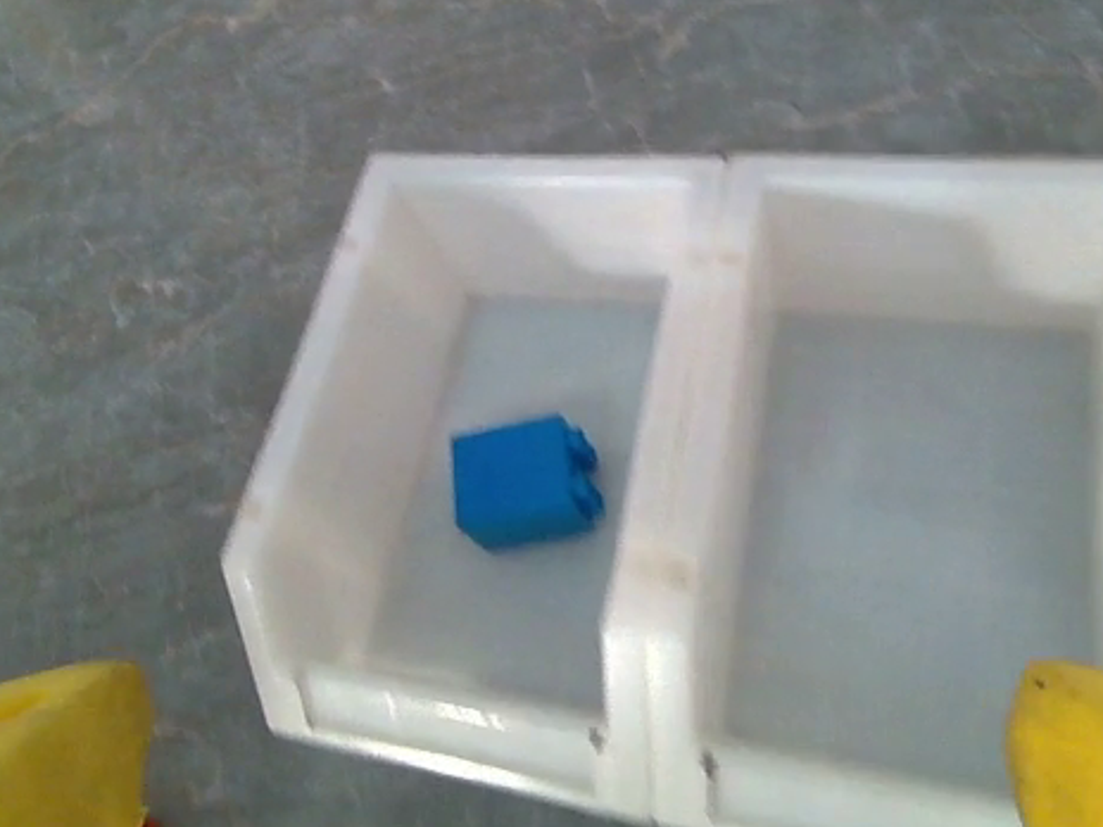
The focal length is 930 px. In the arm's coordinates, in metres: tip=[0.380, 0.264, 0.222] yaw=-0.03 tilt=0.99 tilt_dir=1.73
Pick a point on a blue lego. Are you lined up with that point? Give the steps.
Blue lego: pixel (524, 490)
Going straight down, the gripper lands at: (761, 802)
Gap right in the image ≈ -0.066 m
Gap up in the image ≈ 0.090 m
Image right, in the arm's axes = (cos(yaw), sin(yaw)) = (cos(-0.03), sin(-0.03)) = (1.000, -0.030)
Image up, in the arm's axes = (-sin(yaw), cos(yaw)) = (0.030, 1.000)
Move = gap right × image right + gap up × image up = -0.066 × (1.000, -0.030) + 0.090 × (0.030, 1.000) = (-0.063, 0.092) m
Target = tip + move = (0.380, 0.264) + (-0.063, 0.092) = (0.317, 0.356) m
Distance to move = √((-0.063)² + 0.092²) = 0.112 m
Lined up (within 0.02 m)? 0.112 ≥ 0.02, so no
